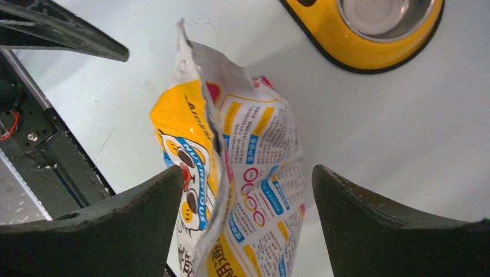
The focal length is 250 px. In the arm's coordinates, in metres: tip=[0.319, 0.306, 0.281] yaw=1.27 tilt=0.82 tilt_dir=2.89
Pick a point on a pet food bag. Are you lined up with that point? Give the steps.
Pet food bag: at (240, 145)
Where the gripper would land if lowered vertically: (253, 149)
Offset right in the picture: about -0.013 m
Offset up in the picture: about 0.004 m
Picture right, in the arm's axes = (cos(yaw), sin(yaw)) = (cos(1.27), sin(1.27)) = (0.296, 0.955)
Picture up, in the arm's axes = (-sin(yaw), cos(yaw)) = (-0.955, 0.296)
Move = offset right * picture right + offset up * picture up = -0.013 * (0.296, 0.955) + 0.004 * (-0.955, 0.296) = (-0.008, -0.011) m
Goal = tip + move = (0.319, 0.306) + (-0.008, -0.011) = (0.311, 0.295) m
Length of the move = sqrt((-0.008)^2 + (-0.011)^2) = 0.014 m
Lined up (within 0.02 m)? 0.014 < 0.02, so yes
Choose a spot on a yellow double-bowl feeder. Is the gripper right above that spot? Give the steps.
Yellow double-bowl feeder: at (370, 34)
Where the gripper would land if lowered vertically: (253, 149)
Offset right in the picture: about 0.181 m
Offset up in the picture: about 0.164 m
Picture right, in the arm's axes = (cos(yaw), sin(yaw)) = (cos(1.27), sin(1.27)) = (0.296, 0.955)
Picture up, in the arm's axes = (-sin(yaw), cos(yaw)) = (-0.955, 0.296)
Move = offset right * picture right + offset up * picture up = 0.181 * (0.296, 0.955) + 0.164 * (-0.955, 0.296) = (-0.103, 0.221) m
Goal = tip + move = (0.319, 0.306) + (-0.103, 0.221) = (0.216, 0.527) m
Length of the move = sqrt((-0.103)^2 + 0.221^2) = 0.244 m
Lined up (within 0.02 m)? 0.244 >= 0.02, so no
